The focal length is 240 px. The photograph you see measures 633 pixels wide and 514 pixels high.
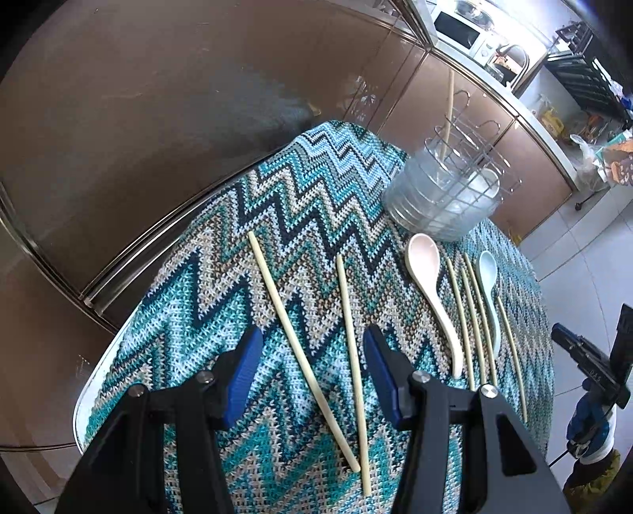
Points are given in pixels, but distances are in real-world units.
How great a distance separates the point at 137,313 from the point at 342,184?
0.24 metres

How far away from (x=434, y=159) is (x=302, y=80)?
18.8 cm

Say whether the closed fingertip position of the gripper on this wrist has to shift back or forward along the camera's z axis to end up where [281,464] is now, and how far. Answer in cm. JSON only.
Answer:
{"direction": "back", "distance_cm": 2.0}

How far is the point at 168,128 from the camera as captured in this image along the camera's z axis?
139 mm

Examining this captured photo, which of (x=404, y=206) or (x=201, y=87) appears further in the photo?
(x=404, y=206)

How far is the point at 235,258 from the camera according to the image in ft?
0.56

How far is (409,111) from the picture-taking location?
838mm

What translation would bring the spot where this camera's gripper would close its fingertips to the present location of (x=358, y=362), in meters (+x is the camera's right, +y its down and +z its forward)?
(0.032, 0.033, 0.028)

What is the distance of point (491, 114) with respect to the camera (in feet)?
2.11

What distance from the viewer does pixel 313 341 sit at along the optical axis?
162 mm

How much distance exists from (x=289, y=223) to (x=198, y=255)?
85 millimetres

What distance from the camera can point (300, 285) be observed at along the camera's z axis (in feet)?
0.59

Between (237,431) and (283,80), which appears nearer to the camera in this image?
(237,431)

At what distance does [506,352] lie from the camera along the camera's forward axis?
0.749 feet

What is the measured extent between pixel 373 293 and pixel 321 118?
33.5 centimetres

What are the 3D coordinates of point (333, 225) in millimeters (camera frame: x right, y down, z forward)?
(19, -38, 227)

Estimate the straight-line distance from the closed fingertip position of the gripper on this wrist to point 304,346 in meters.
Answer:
0.03

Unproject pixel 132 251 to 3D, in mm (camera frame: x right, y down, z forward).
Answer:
(-173, -14, 186)

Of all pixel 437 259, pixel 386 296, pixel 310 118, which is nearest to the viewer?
pixel 386 296

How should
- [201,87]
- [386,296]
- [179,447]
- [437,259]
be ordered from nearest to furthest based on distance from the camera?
[179,447], [201,87], [386,296], [437,259]

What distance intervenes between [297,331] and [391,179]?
0.27 m

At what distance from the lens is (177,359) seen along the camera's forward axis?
122 millimetres

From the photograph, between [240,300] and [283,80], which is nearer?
[240,300]

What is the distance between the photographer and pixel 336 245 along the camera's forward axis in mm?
216

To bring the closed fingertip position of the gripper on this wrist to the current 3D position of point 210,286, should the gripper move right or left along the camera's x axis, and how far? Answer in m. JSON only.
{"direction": "left", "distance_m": 0.069}

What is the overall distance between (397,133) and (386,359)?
1.13m

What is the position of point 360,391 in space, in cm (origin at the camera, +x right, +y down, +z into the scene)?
(3.2, 8.6, 14.8)
